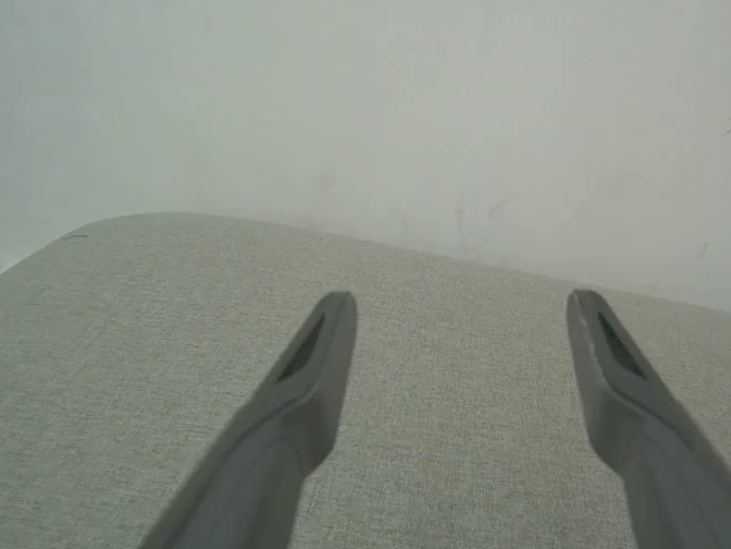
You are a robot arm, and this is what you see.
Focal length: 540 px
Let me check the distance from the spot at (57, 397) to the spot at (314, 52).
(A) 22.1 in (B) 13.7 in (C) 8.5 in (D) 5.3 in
B

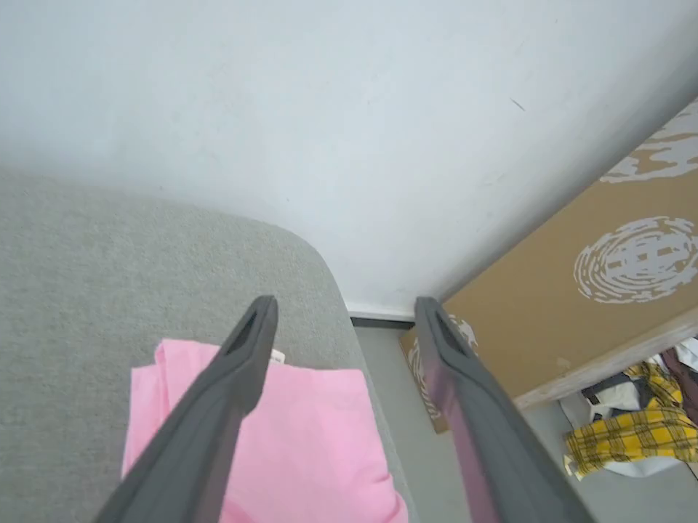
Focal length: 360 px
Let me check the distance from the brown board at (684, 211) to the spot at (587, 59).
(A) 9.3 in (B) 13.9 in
A

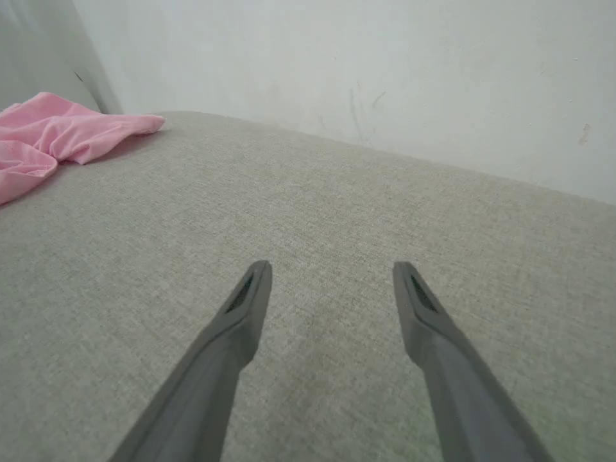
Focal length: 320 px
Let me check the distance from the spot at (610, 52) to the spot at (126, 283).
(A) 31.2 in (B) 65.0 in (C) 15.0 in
C

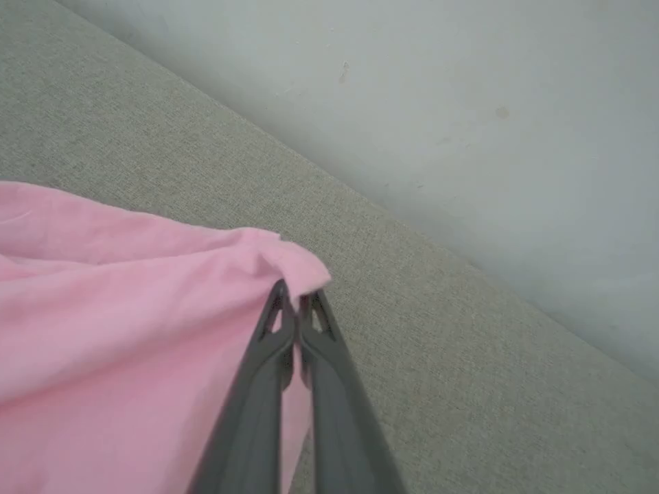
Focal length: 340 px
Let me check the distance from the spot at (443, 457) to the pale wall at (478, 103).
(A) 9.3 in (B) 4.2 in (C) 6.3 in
A

